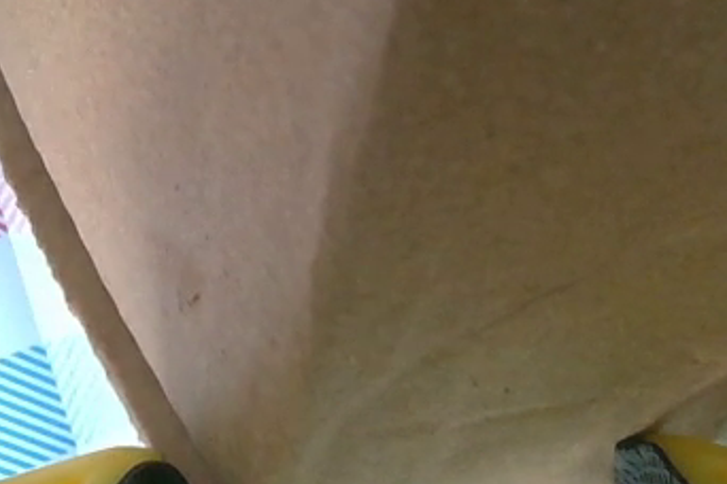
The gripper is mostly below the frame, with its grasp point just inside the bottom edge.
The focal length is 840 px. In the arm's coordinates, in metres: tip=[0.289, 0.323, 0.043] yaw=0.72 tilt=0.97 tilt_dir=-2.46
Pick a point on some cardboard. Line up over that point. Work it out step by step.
Cardboard: pixel (498, 35)
Spot straight below the gripper: (394, 480)
Error right in the picture ≈ 0.025 m
Error up in the picture ≈ 0.058 m
Picture right, in the arm's axes = (cos(yaw), sin(yaw)) = (cos(0.72), sin(0.72)) = (0.752, 0.659)
Picture up, in the arm's axes = (-sin(yaw), cos(yaw)) = (-0.659, 0.752)
Move = error right × picture right + error up × picture up = 0.025 × (0.752, 0.659) + 0.058 × (-0.659, 0.752) = (-0.019, 0.060) m
New position = tip + move = (0.289, 0.323) + (-0.019, 0.060) = (0.270, 0.383) m
Distance to move = √((-0.019)² + 0.060²) = 0.063 m
Lined up before moving (within 0.02 m)? 0.063 ≥ 0.02, so no
